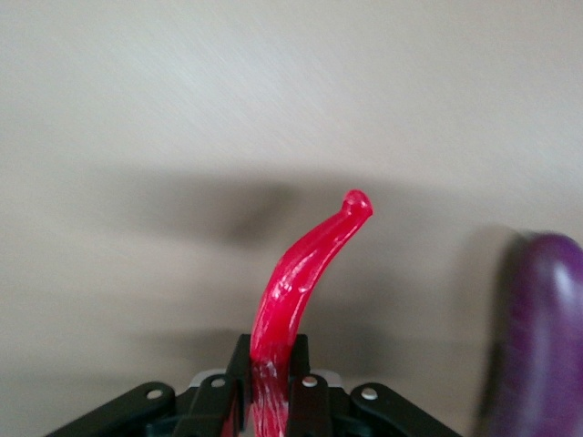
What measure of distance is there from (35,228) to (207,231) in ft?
0.249

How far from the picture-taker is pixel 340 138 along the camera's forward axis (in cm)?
15.8

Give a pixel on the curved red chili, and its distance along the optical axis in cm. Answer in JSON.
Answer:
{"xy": [306, 269], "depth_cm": 13.0}

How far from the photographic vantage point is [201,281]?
0.167m

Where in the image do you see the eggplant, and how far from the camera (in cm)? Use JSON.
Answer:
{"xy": [536, 336], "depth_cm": 15.6}

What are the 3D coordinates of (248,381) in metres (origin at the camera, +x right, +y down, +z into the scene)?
(-0.018, 0.061, 0.135)

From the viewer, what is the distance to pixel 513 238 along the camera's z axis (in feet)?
0.572

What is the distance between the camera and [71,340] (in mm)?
169

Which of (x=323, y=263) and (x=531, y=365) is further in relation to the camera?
(x=531, y=365)

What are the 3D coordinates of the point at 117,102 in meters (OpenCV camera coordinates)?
(-0.074, -0.051, 0.148)

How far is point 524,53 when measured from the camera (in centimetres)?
15.5

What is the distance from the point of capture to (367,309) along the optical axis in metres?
0.176

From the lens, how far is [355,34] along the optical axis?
149 millimetres

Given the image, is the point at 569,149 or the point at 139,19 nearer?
the point at 139,19

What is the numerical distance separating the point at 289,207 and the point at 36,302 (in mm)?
126

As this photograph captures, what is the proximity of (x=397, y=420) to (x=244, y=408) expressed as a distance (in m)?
0.058

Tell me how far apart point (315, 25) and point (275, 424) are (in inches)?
6.39

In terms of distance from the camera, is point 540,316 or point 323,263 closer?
point 323,263

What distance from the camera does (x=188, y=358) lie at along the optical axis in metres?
0.175
